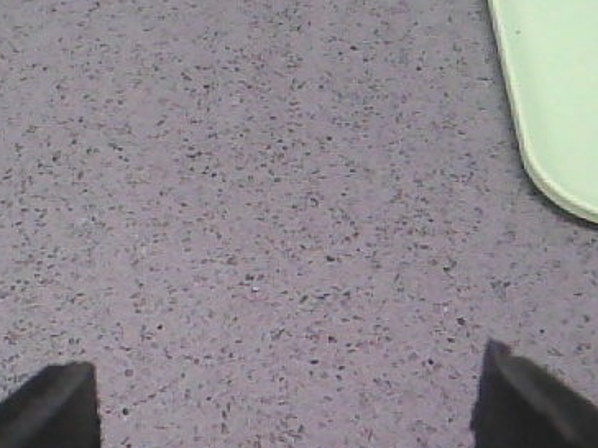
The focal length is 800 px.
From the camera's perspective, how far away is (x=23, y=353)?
0.268m

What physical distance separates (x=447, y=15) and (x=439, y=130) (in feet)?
0.249

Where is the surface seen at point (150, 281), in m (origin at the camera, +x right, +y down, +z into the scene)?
(-0.053, 0.021, 0.288)

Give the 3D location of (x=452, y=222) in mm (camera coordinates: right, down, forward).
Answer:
(60, -1, 317)

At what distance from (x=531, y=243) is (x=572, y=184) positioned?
3.7 cm

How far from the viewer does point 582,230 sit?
32.1 centimetres

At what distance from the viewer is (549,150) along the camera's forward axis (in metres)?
0.342

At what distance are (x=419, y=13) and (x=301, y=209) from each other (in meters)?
0.134

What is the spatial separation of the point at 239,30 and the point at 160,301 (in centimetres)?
14.7

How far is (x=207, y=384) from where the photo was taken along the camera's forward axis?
267 mm

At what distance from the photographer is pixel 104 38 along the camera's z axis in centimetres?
35.9

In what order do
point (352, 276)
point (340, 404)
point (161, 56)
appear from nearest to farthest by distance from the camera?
point (340, 404), point (352, 276), point (161, 56)

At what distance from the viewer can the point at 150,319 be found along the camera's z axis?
0.280 metres

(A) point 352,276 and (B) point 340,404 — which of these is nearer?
(B) point 340,404

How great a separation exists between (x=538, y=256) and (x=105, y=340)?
0.164 meters

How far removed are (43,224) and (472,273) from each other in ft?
0.529

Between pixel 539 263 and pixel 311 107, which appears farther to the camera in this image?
pixel 311 107

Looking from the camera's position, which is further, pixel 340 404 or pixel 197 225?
pixel 197 225

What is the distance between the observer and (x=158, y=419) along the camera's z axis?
0.259m

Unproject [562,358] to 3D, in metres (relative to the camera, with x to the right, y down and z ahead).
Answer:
(0.093, 0.047, 0.287)

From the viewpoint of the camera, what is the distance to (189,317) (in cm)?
28.1

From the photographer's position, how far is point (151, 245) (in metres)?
0.297

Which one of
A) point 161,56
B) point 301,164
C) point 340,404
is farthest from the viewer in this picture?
point 161,56
